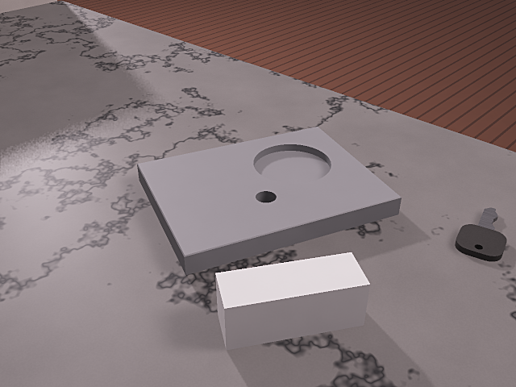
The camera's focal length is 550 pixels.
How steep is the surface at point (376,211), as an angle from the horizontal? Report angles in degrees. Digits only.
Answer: 90
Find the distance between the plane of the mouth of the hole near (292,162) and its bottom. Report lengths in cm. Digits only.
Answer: 0.5
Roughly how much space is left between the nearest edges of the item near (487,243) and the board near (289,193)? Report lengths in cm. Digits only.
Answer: 3.3
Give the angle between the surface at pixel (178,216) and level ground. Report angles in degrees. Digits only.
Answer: 0
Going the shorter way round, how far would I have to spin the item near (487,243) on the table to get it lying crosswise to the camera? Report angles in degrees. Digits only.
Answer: 60
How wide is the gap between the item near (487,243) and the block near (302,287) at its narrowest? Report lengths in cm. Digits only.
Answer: 6.7
